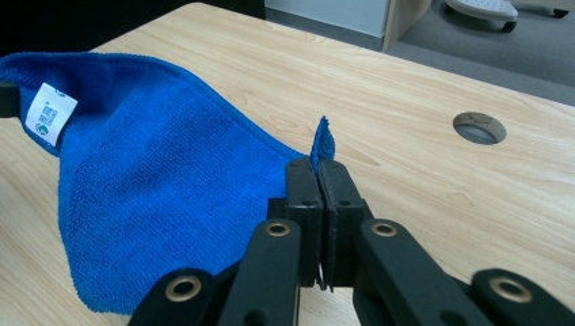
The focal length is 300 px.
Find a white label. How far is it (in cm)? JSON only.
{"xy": [53, 105], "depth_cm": 18.1}
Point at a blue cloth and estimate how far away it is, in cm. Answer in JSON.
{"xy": [172, 166], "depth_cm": 15.4}
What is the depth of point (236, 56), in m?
0.433
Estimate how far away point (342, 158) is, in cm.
29.0
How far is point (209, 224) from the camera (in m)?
0.137
